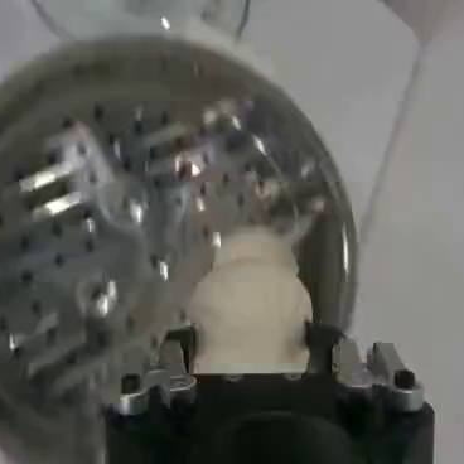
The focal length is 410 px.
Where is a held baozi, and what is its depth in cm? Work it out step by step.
Position in the image: (250, 303)
Opposite edges: (191, 300), (310, 300)
Size in the image = 310 - 191 = 119 px
True size: about 6.0 cm
Distance = focal length * true size / size in the image = 410 * 6.0 / 119 = 20.7 cm
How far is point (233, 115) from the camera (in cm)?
34.3
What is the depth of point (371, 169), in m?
0.615
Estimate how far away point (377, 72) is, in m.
0.632
